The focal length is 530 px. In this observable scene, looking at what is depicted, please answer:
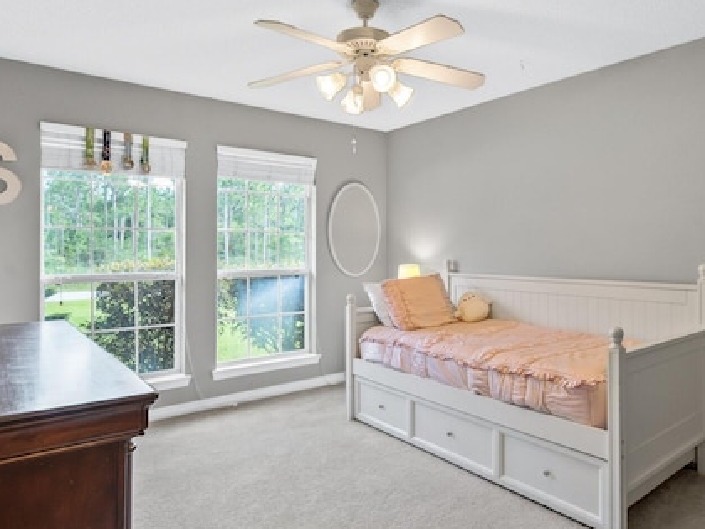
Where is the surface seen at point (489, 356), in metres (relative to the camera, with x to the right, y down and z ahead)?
(0.71, 0.48, 2.72)

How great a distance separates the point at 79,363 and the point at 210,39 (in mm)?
2074

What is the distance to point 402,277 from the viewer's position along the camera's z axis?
13.9 feet

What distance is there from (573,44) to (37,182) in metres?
3.27

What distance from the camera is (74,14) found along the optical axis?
2680 mm

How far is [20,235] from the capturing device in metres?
3.48

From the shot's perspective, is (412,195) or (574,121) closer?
(574,121)

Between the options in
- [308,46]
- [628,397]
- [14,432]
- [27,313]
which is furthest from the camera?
[27,313]

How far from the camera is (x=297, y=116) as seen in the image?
14.7 feet

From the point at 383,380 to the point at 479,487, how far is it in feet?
3.15

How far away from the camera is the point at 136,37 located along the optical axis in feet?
9.65

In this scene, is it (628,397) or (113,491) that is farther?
(628,397)

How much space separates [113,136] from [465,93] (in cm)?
240

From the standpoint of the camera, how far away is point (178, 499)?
2721 mm

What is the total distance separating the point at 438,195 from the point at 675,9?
2346 mm

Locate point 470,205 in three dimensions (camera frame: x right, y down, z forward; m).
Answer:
(0.95, -0.47, 4.14)

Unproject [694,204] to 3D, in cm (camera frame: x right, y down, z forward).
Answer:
(186, -33, 271)

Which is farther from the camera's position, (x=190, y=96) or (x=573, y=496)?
(x=190, y=96)

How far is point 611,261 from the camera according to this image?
3.14 m

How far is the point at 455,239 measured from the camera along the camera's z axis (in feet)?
14.1

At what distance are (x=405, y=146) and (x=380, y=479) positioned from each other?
2974 millimetres

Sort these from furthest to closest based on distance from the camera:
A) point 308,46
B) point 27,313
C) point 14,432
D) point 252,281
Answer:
point 252,281
point 27,313
point 308,46
point 14,432

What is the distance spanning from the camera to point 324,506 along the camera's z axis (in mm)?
2574
